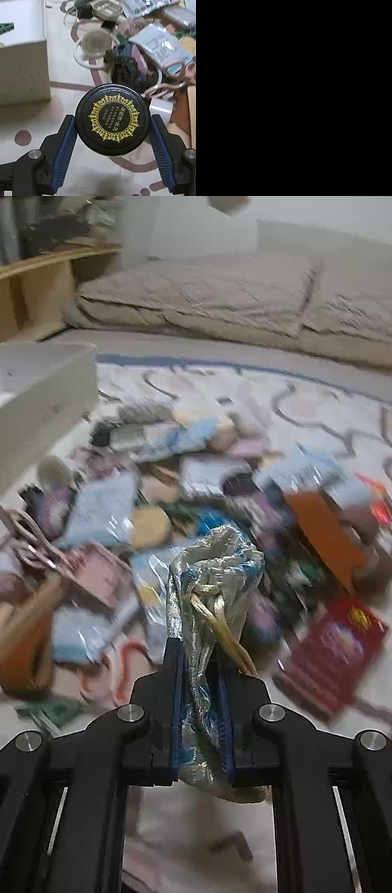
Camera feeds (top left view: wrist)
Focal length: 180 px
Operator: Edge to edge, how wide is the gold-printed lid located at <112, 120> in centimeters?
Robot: ~4.8 centimeters
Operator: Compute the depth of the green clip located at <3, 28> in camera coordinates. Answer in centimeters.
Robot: ~30.4 centimeters
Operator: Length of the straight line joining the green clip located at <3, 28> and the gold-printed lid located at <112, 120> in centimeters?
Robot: ~31.3 centimeters
